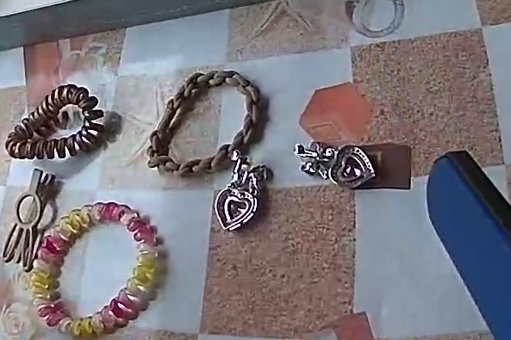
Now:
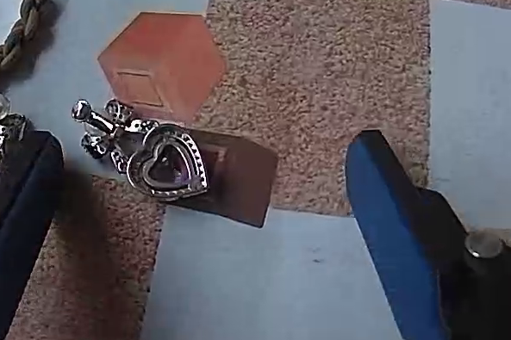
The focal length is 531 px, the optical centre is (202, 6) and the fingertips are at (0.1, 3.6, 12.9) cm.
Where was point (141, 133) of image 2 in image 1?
[332, 154]
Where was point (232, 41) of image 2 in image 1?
[371, 91]
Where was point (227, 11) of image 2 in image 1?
[364, 75]
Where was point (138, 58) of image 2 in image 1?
[321, 116]
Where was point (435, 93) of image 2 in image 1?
[495, 87]
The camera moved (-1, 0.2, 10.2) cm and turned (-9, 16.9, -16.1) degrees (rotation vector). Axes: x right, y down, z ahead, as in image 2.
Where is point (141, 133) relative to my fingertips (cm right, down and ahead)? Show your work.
Same point in image 1: (332, 154)
Lens distortion: too large to triangulate
Estimated depth ≈ 12.3 cm
Right of the camera = (x - centre x) × depth / focal length = (141 - 202) × 12.3 / 531 = -1.4 cm
Down from the camera = (y - centre y) × depth / focal length = (133 - 6) × 12.3 / 531 = 2.9 cm
From the fingertips = (right, down, depth) - fingertips = (-1.4, 2.9, 12.3) - (0.1, 3.6, 12.9) = (-1.5, -0.7, -0.6) cm
Between the fingers? yes
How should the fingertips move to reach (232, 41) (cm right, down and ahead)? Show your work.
Same point in image 1: (371, 91)
Lens distortion: too large to triangulate
Estimated depth ≈ 14.0 cm
Right of the camera = (x - centre x) × depth / focal length = (232 - 202) × 14.0 / 531 = 0.8 cm
Down from the camera = (y - centre y) × depth / focal length = (41 - 6) × 14.0 / 531 = 0.9 cm
From the fingertips = (right, down, depth) - fingertips = (0.8, 0.9, 14.0) - (0.1, 3.6, 12.9) = (0.7, -2.7, 1.1) cm
Between the fingers? no
